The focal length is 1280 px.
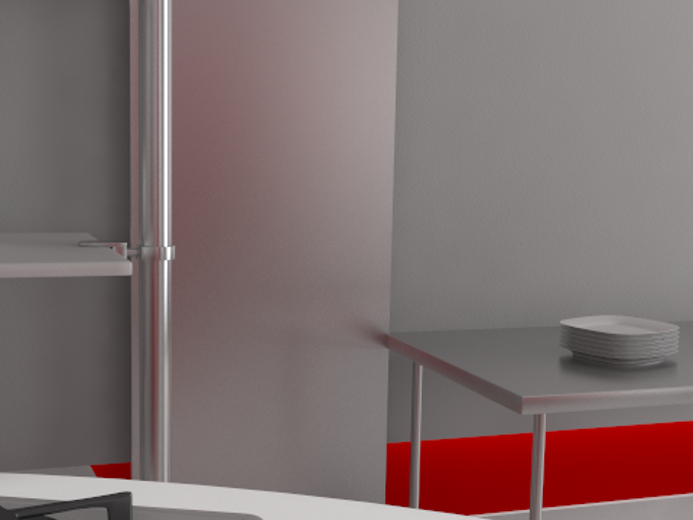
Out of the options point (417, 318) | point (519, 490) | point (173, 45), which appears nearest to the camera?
point (173, 45)

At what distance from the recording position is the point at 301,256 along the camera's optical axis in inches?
114

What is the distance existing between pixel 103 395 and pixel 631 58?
1.53 metres

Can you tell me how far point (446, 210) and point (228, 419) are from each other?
724mm

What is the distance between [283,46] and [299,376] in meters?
0.74

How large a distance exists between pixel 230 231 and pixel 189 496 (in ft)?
5.99

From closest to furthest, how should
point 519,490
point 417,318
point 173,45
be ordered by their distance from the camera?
point 173,45 → point 417,318 → point 519,490

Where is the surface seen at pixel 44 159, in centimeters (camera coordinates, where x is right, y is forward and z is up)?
(-64, 277, 21)

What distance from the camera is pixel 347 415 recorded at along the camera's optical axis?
2.98 meters

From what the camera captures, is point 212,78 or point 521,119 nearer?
point 212,78

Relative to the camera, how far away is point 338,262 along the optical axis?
116 inches

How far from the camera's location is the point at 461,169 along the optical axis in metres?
3.08

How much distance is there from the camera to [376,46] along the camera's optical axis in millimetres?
2905

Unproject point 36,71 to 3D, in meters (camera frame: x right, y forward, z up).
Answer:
(-0.65, 2.74, 0.39)

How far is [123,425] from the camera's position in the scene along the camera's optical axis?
2.88 meters

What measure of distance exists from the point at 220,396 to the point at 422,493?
85 cm

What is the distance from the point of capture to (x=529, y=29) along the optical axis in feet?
10.2

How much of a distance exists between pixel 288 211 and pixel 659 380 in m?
0.91

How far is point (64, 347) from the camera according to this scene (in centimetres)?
282

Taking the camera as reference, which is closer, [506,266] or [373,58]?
[373,58]

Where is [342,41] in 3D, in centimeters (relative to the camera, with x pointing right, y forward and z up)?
(-1, 288, 49)

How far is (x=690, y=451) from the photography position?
3.76m

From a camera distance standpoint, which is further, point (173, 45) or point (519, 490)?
point (519, 490)
